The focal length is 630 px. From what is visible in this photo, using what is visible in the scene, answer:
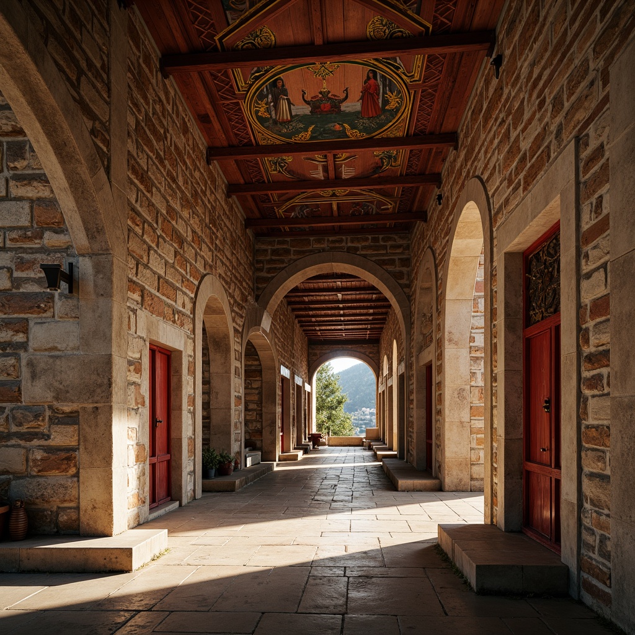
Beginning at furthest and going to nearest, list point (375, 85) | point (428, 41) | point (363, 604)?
point (375, 85)
point (428, 41)
point (363, 604)

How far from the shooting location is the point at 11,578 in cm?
340

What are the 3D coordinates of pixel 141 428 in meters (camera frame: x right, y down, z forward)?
(-1.31, 0.83, 4.64)

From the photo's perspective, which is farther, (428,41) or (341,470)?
(341,470)

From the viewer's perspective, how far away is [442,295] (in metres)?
7.23

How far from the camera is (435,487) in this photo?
7203 mm

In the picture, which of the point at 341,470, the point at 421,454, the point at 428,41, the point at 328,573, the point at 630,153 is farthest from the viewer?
the point at 341,470

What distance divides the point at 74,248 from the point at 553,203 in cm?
289

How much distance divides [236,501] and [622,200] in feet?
16.1

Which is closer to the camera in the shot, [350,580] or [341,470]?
[350,580]

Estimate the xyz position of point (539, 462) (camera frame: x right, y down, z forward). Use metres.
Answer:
(1.41, 0.92, 3.97)

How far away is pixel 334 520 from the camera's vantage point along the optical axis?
5.32m

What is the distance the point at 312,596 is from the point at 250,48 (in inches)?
158

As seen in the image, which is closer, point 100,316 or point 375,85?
point 100,316

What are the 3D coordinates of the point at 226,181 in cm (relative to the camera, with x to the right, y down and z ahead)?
(-117, -175, 803)

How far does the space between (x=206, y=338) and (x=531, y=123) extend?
241 inches

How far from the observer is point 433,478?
7.50 metres

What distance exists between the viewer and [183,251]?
5.98 meters

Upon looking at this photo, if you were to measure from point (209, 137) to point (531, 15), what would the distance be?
3.85m

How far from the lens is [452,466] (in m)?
7.00

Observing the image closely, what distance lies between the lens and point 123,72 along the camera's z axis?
4344mm

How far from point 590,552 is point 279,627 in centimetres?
144

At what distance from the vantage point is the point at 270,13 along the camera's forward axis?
4.48 m
